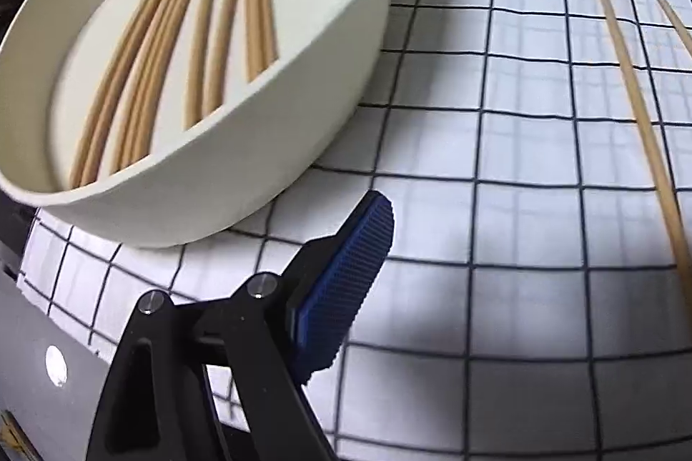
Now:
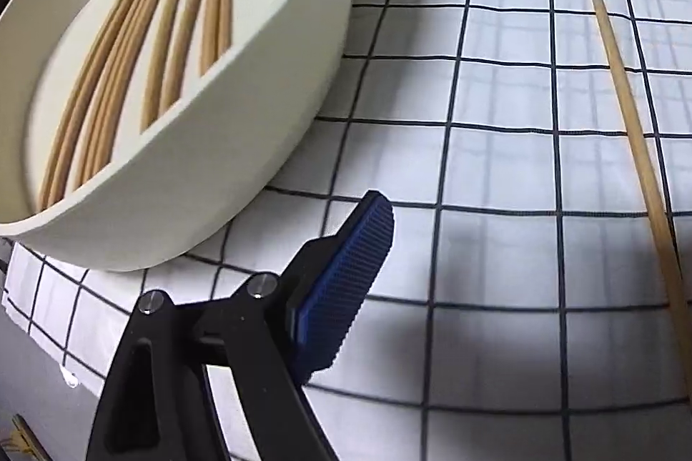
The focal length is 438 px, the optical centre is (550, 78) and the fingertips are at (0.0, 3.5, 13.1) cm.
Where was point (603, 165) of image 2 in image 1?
[616, 147]
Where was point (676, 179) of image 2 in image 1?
[679, 160]
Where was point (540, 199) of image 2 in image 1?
[563, 174]
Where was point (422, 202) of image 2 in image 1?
[460, 177]
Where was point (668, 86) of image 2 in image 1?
[670, 82]
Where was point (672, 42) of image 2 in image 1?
[673, 45]
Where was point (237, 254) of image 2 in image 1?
[283, 227]
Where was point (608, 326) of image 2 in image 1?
[624, 284]
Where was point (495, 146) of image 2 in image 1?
[522, 129]
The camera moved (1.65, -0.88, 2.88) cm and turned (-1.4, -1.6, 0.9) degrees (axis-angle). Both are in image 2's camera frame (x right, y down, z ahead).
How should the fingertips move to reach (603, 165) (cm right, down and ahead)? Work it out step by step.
Same point in image 1: (616, 147)
Lens distortion: small
With the camera's turn undone = (616, 147) rotated by (1.4, 1.6, -0.9) degrees = (629, 135)
Parallax in y = 135 - 165 = -30 px
Pixels from centre = 135 - 78 = 57 px
Depth = (focal length * move down - pixels from centre * move ahead) / parallax = (438 * (-0.88) - 57 * 2.88) / (-30) = (-385.44 - 164.16) / (-30) = -549.6 / (-30) = 18.3 cm
Right of the camera = (x - centre x) * depth / focal length = (603 - 550) * 18.3 / 438 = 2.2 cm
Down from the camera = (y - centre y) * depth / focal length = (165 - 78) * 18.3 / 438 = 3.6 cm
Offset = (right, down, depth) - fingertips = (2.2, 3.6, 18.3) - (0.0, 3.5, 13.1) = (2.2, 0.1, 5.2) cm
Between the fingers? no
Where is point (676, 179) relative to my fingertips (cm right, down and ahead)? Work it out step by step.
Same point in image 1: (679, 160)
Lens distortion: small
With the camera's turn undone = (679, 160) rotated by (1.4, 1.6, -0.9) degrees = (693, 147)
Parallax in y = 147 - 179 = -32 px
Pixels from centre = 147 - 78 = 69 px
Depth = (focal length * move down - pixels from centre * move ahead) / parallax = (438 * (-0.88) - 69 * 2.88) / (-32) = (-385.44 - 198.72) / (-32) = -584.16 / (-32) = 18.3 cm
Right of the camera: about 5.5 cm
Down from the camera: about 4.4 cm
Offset = (right, down, depth) - fingertips = (5.5, 4.4, 18.3) - (0.0, 3.5, 13.1) = (5.5, 0.9, 5.2) cm
Between the fingers? no
